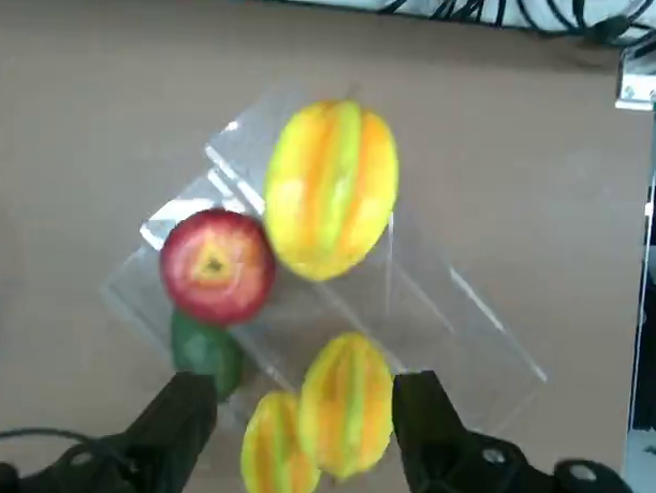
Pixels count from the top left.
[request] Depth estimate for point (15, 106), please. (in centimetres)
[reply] 39.2 cm
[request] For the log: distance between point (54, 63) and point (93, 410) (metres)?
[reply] 0.338 m
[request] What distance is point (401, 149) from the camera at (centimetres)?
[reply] 43.4 cm
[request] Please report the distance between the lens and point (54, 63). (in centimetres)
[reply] 39.4 cm
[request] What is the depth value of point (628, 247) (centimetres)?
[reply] 46.7 cm
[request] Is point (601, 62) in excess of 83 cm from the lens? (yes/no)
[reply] no
